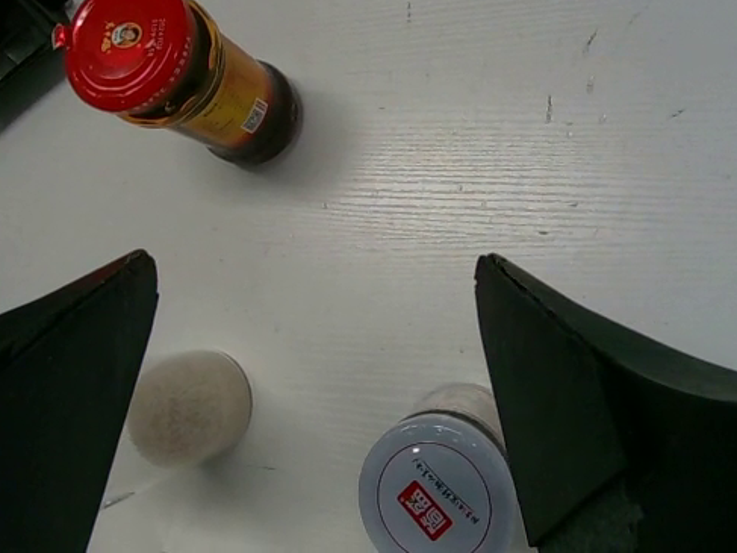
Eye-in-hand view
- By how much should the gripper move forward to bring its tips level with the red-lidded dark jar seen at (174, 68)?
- 12.2 centimetres
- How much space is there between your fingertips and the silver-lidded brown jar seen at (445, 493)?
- 13.1 centimetres
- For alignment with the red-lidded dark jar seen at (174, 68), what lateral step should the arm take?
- 6.6 centimetres left
